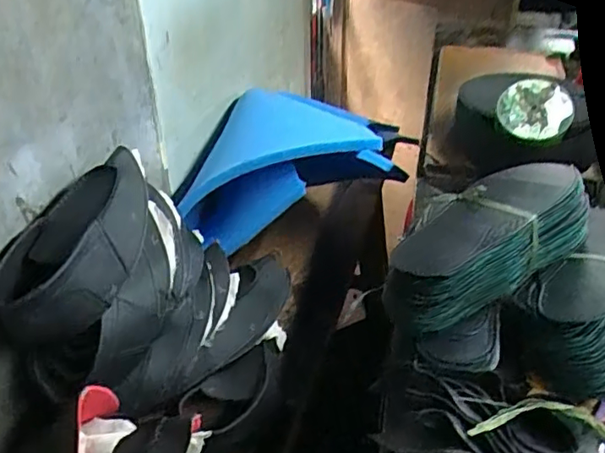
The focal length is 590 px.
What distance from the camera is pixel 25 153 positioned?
73.1 cm

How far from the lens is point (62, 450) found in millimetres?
829

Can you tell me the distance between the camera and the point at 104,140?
0.916 m

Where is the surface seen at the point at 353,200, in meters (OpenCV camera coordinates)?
(0.116, -0.058, 1.347)

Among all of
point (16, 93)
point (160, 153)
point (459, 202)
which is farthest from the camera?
point (160, 153)

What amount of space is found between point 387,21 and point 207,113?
1.411 meters

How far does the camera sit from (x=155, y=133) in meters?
1.055

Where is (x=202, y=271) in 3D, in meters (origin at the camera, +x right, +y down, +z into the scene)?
(-0.150, 0.068, 0.890)

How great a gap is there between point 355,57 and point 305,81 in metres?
0.598

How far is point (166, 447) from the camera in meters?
0.651

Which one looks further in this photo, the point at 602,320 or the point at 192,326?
the point at 192,326

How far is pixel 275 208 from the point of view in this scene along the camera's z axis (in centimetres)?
96.2

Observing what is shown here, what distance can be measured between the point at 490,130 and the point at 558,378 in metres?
0.506

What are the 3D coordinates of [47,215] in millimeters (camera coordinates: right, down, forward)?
(-314, -14, 732)

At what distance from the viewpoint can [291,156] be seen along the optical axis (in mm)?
960

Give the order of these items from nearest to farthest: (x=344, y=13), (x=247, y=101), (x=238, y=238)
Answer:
(x=238, y=238) → (x=247, y=101) → (x=344, y=13)

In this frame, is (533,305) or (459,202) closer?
(533,305)

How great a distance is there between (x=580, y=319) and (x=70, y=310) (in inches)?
20.98

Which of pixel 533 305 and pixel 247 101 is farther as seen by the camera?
pixel 247 101

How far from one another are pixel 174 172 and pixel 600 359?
0.854m

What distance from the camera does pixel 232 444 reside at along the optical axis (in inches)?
29.82

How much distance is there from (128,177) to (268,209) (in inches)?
9.74

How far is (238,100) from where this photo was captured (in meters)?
1.346
